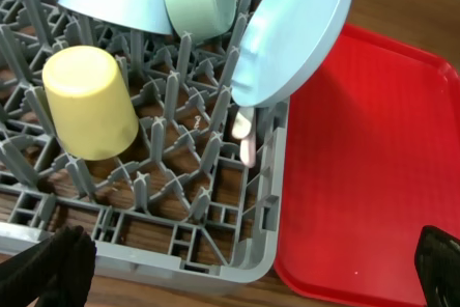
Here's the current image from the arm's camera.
**how much do we shift the wrist sideways to center the fingers on the white utensil handle at <247, 139>
Answer in inches.**
left 0.3 in

**Need depth of the white utensil handle at <247, 139> from the camera. Answer in inches.**
about 14.0 in

